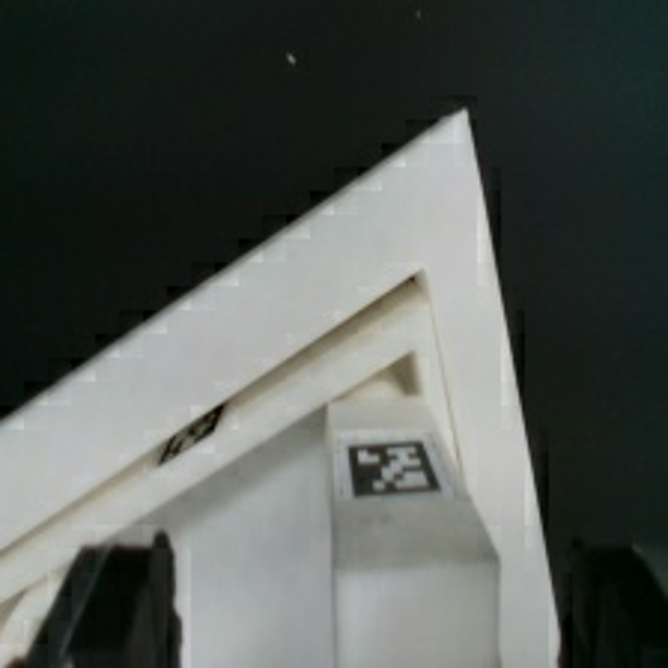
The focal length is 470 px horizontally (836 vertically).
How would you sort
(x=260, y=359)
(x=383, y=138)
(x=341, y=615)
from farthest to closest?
(x=383, y=138) → (x=260, y=359) → (x=341, y=615)

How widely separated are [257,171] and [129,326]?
5.6 centimetres

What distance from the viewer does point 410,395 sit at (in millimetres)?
147

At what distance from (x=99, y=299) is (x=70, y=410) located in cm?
3.2

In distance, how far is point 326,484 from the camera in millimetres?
173

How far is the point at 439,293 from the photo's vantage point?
0.463 ft

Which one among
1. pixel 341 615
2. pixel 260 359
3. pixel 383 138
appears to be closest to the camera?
pixel 341 615

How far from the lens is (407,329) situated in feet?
0.465

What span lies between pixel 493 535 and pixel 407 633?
0.246 ft

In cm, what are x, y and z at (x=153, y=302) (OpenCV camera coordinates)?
(-6.6, -0.5, 16.8)

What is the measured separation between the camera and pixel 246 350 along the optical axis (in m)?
0.141

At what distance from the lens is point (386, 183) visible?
137 mm

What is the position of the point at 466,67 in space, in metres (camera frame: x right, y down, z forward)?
(0.044, -0.051, 0.163)

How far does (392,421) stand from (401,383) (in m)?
0.018

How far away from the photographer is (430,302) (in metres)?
0.141

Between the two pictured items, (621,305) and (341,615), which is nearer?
(341,615)

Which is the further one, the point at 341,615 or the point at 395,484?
the point at 395,484

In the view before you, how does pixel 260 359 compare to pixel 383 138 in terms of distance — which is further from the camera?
pixel 383 138

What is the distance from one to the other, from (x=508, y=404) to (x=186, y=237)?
0.369 ft

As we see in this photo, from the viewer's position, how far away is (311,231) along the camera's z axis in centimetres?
13.8

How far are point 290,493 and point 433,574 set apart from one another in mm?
96

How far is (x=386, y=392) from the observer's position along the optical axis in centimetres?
14.9

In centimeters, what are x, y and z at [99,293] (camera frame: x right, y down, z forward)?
(-8.5, -0.7, 16.8)
